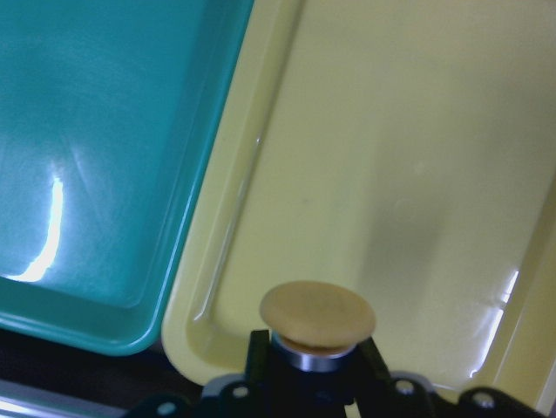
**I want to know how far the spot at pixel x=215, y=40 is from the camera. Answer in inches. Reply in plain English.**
Roughly 9.8 inches from the viewpoint.

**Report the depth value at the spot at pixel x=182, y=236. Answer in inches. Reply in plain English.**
The camera is 9.5 inches from the spot at pixel x=182, y=236.

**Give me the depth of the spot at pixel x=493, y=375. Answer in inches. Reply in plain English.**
The spot at pixel x=493, y=375 sits about 11.4 inches away.

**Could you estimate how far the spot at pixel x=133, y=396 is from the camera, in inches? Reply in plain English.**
I'd say 9.7 inches.

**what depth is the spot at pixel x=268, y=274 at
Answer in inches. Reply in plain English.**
The camera is 10.7 inches from the spot at pixel x=268, y=274.

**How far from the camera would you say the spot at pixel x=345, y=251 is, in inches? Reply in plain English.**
Looks like 10.7 inches.

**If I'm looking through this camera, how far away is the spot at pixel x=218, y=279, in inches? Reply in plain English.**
Close to 10.5 inches.

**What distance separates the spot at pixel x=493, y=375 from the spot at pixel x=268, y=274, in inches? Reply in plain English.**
About 7.1 inches, straight-line.

